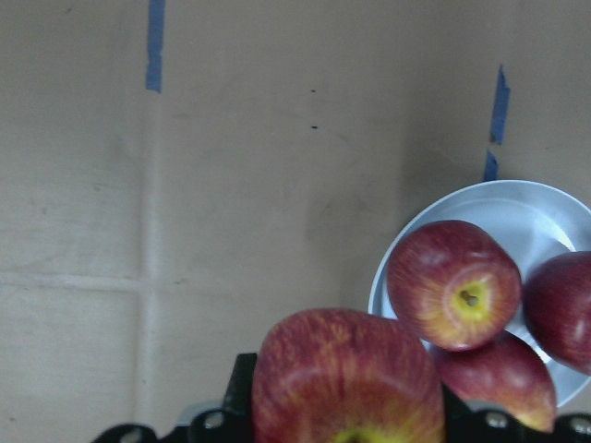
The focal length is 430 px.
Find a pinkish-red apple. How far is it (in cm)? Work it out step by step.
Location: (557, 290)
Edges: (556, 257), (556, 359)
Size in the image = 359 - 257 = 102 px
Physical size ~ 6.6 cm
Depth = focal length * physical size / size in the image = 430 * 6.6 / 102 = 27.8 cm
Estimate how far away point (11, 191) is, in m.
0.29
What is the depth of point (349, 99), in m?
0.29
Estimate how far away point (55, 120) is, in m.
0.28
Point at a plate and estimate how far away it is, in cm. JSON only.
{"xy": [538, 221], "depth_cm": 30.6}
